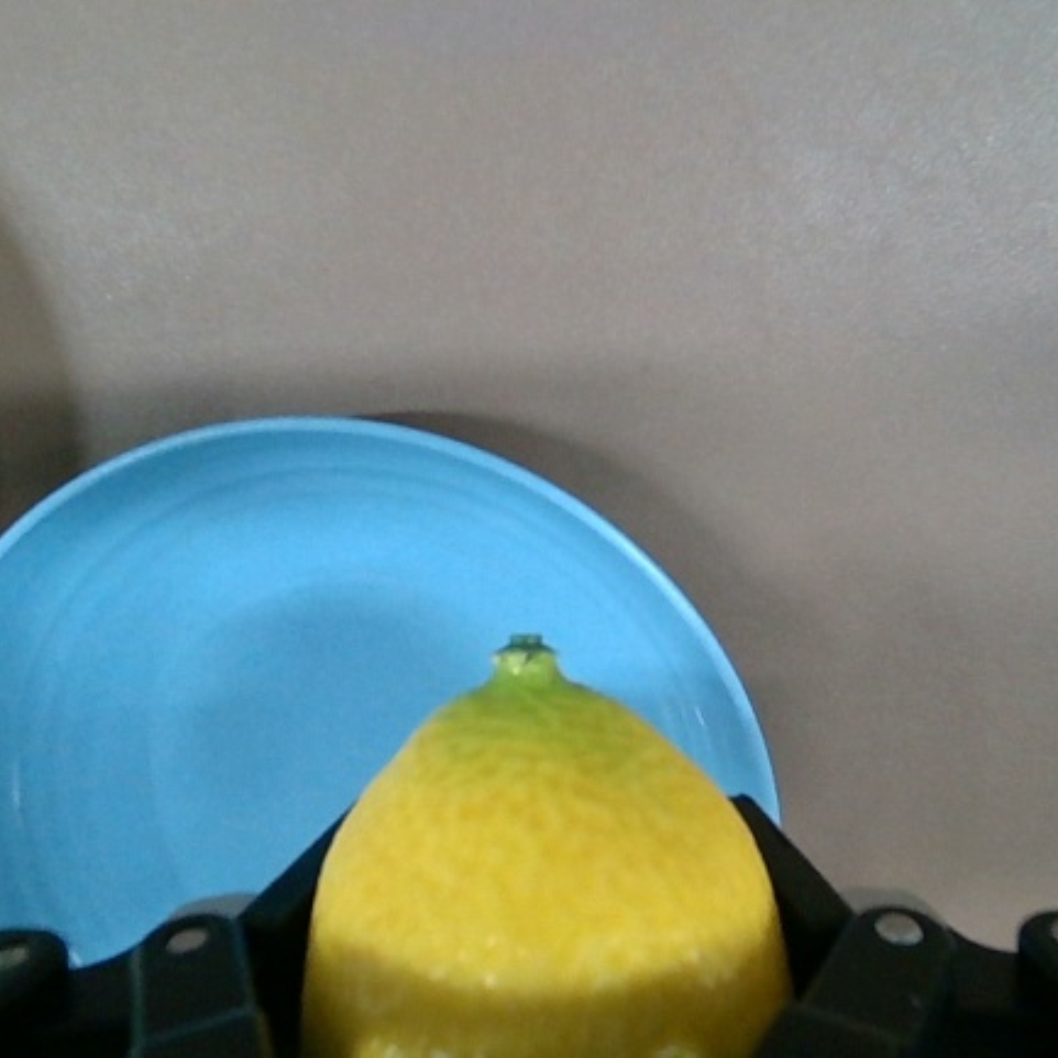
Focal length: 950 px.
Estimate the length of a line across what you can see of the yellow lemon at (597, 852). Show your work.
Actual size ≈ 5.5 cm
Opposite edges: (328, 852), (761, 852)
Size in the image = 761 − 328 = 433 px
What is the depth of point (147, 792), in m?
0.227
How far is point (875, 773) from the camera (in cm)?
23.3
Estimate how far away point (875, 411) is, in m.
0.216
